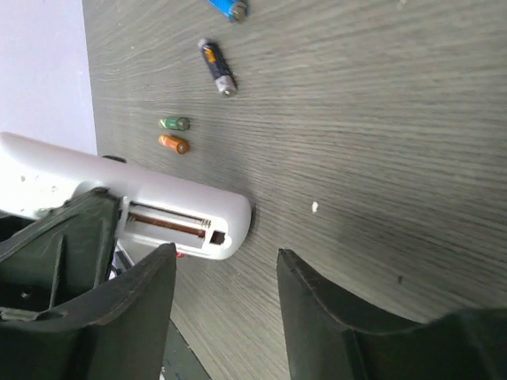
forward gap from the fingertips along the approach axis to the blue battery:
11.0 cm
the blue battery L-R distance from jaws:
right: 0.5 cm
